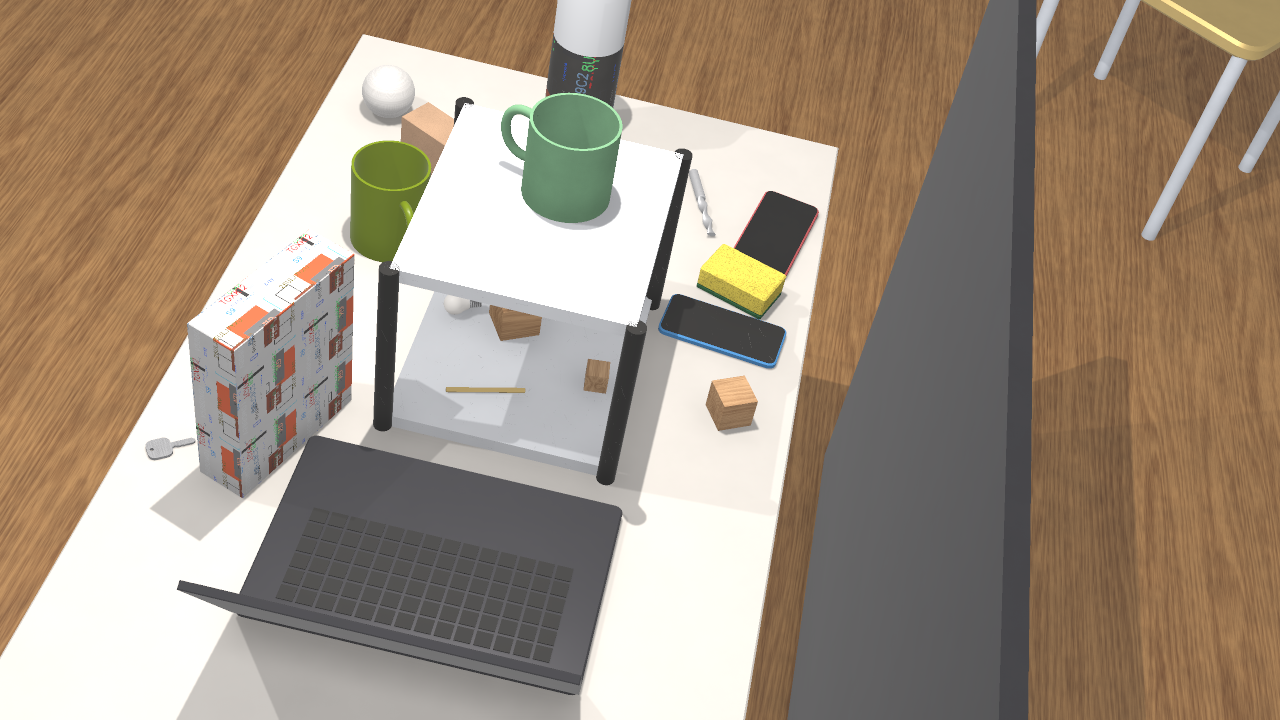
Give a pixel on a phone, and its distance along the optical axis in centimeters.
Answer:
(722, 331), 177.9 centimeters

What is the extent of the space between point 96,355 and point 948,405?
1.49 meters

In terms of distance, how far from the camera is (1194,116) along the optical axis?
11.024ft

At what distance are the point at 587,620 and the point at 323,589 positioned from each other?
0.25 meters

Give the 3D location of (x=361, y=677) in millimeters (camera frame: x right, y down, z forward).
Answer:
(-255, 290, 1407)

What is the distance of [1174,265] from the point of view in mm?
2988

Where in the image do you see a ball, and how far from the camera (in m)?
(388, 91), 1.923 m

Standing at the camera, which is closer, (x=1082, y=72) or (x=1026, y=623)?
(x=1026, y=623)

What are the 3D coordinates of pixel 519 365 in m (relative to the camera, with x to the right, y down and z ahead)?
(-0.132, 0.006, 1.684)

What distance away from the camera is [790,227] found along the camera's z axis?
1927 millimetres

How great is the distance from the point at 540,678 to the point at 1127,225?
214.1cm

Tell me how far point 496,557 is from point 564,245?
314 mm

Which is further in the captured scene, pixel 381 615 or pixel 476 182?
pixel 476 182

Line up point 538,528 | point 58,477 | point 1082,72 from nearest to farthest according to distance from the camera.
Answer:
point 538,528 < point 58,477 < point 1082,72

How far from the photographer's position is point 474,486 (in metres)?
1.56

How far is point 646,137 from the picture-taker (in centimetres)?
202.4

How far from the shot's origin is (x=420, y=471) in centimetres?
156.7

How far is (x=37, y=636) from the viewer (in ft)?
4.55

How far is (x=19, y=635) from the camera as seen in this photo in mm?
1385
